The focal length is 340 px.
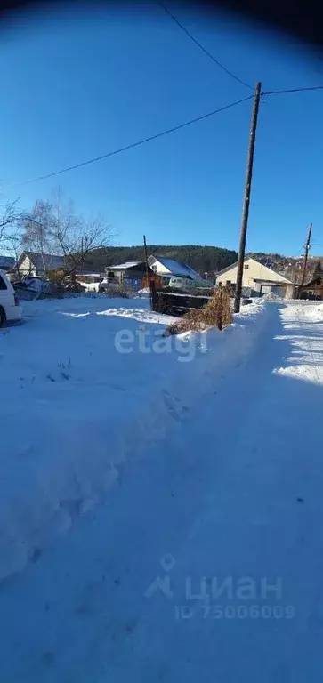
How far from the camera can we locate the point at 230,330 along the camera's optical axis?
28.7 ft

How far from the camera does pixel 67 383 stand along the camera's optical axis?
4.51m

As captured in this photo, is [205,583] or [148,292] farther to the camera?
[148,292]

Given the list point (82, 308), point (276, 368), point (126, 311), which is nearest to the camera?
point (276, 368)

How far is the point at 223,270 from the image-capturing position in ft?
225

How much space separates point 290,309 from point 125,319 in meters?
16.1

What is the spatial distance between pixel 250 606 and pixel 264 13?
5.98 meters

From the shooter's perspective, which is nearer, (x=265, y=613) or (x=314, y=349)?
(x=265, y=613)

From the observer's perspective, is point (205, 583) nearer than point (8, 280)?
Yes

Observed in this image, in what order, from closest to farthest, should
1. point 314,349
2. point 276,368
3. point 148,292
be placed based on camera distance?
point 276,368 → point 314,349 → point 148,292

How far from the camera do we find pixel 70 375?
16.1 feet

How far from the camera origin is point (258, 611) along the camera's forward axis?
75.6 inches

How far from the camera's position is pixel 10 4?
16.1 feet

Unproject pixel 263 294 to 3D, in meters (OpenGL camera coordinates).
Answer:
(14.28, 6.52, -48.00)

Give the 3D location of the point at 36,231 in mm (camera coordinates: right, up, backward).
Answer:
(-13481, 11808, -36969)

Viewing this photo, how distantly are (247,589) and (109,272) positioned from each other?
63488mm

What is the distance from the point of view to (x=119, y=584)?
2.04 m

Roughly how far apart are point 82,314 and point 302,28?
1106cm

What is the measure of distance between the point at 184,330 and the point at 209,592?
719 centimetres

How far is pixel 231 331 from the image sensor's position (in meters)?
8.66

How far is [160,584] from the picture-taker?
2057 millimetres

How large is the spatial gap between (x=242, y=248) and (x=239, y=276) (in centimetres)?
114

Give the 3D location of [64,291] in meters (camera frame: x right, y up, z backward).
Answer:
(-6.86, 3.55, -24.33)
